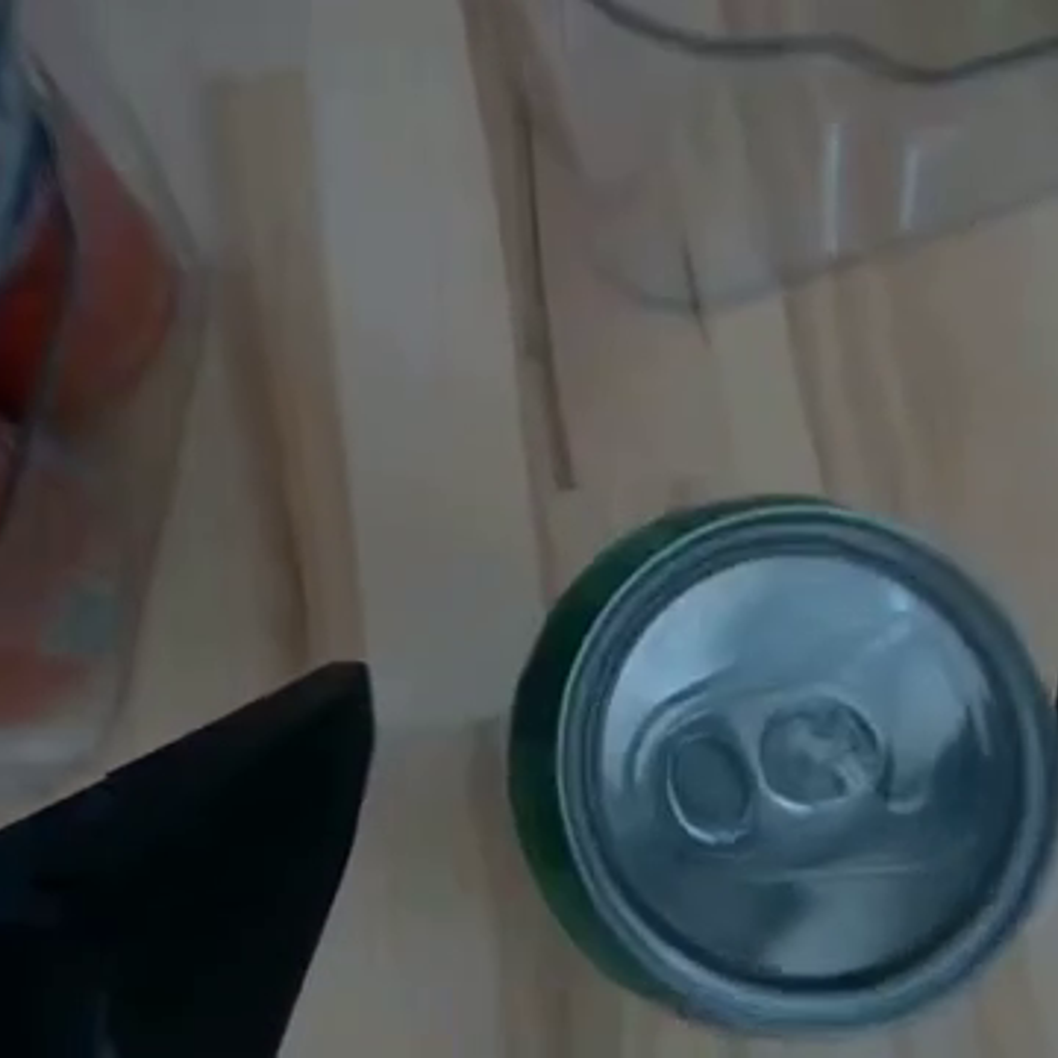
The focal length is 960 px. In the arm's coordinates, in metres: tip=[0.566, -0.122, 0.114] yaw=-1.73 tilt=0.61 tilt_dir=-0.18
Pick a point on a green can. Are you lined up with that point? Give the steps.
Green can: at (786, 765)
Going straight down, the gripper lands at: (697, 700)
Gap right in the image: about 0.009 m
Gap up in the image: about -0.007 m
Image right, in the arm's axes = (cos(yaw), sin(yaw)) = (cos(-1.73), sin(-1.73)) = (-0.159, -0.987)
Image up, in the arm's axes = (-sin(yaw), cos(yaw)) = (0.987, -0.159)
Move = gap right * image right + gap up * image up = 0.009 * (-0.159, -0.987) + (-0.007) * (0.987, -0.159) = (-0.008, -0.008) m
New position = tip + move = (0.566, -0.122) + (-0.008, -0.008) = (0.558, -0.130) m
Distance to move = sqrt((-0.008)^2 + (-0.008)^2) = 0.011 m
Lined up (within 0.02 m)? 0.011 < 0.02, so yes
